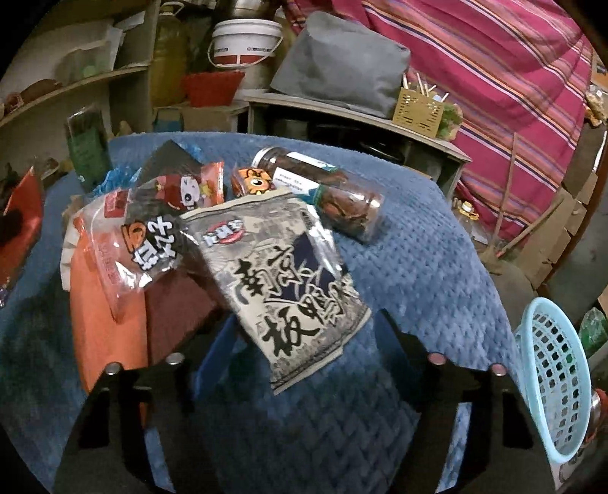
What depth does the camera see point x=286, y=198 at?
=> 17 cm.
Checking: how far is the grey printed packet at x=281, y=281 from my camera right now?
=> 13 cm.
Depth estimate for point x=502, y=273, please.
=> 105 cm.
